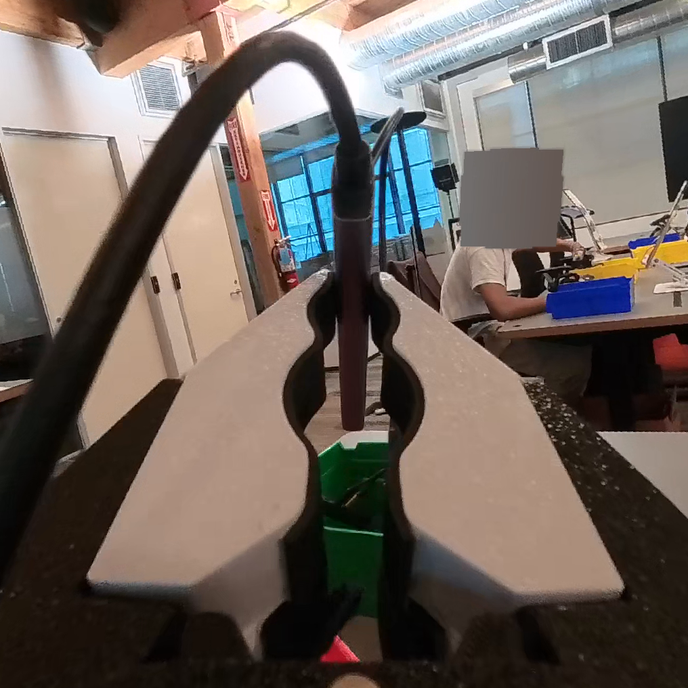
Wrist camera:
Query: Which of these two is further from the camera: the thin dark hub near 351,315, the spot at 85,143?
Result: The spot at 85,143.
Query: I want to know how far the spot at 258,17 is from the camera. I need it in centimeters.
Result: About 483.8 cm.
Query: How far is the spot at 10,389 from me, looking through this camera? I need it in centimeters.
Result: About 159.8 cm.
